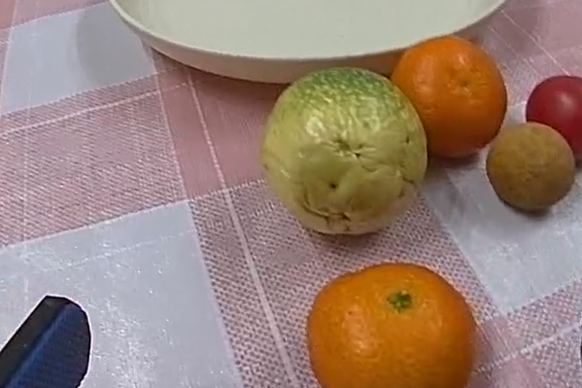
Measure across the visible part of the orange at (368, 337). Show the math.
Physical size ≈ 4.6 cm
Edge pixels: (306, 326), (476, 356)
Apparent size = sqrt((476 - 306)^2 + (356 - 326)^2) = 173 px
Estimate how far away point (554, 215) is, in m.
0.214
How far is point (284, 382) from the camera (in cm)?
16.9
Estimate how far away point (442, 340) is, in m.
0.143
